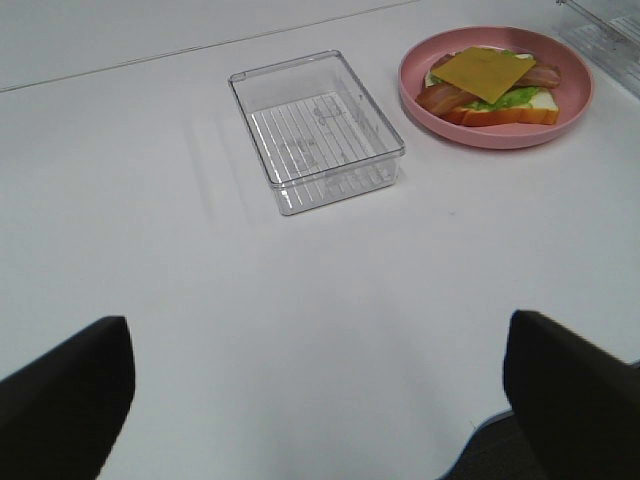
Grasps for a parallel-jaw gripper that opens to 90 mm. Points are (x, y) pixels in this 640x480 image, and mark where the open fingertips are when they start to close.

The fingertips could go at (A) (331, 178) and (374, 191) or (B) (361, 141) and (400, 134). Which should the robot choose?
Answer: B

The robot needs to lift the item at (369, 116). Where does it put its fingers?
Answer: [[243, 153], [263, 145]]

